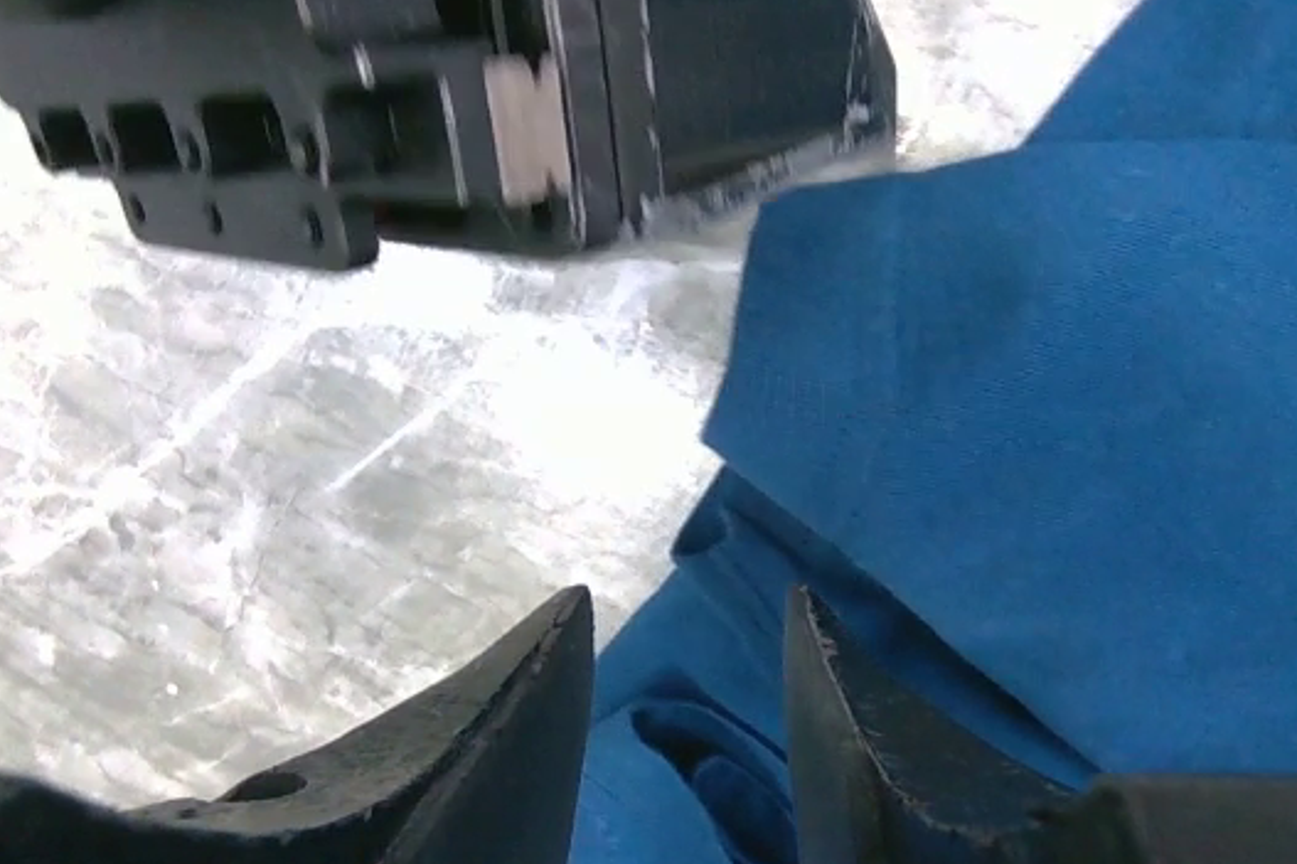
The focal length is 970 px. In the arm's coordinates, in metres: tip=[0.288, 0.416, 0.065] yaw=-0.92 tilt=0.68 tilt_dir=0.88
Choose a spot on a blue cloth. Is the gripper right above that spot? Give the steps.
Blue cloth: pixel (1106, 409)
Going straight down, the gripper lands at: (733, 541)
Gap right in the image ≈ 0.067 m
Gap up in the image ≈ 0.027 m
Image right, in the arm's axes = (cos(yaw), sin(yaw)) = (cos(-0.92), sin(-0.92)) = (0.606, -0.796)
Image up, in the arm's axes = (-sin(yaw), cos(yaw)) = (0.796, 0.606)
Move = gap right · image right + gap up · image up = 0.067 · (0.606, -0.796) + 0.027 · (0.796, 0.606) = (0.062, -0.037) m
Target = tip + move = (0.288, 0.416) + (0.062, -0.037) = (0.350, 0.379) m
Distance to move = √(0.062² + (-0.037)²) = 0.072 m
Lined up (within 0.02 m)? 0.072 ≥ 0.02, so no
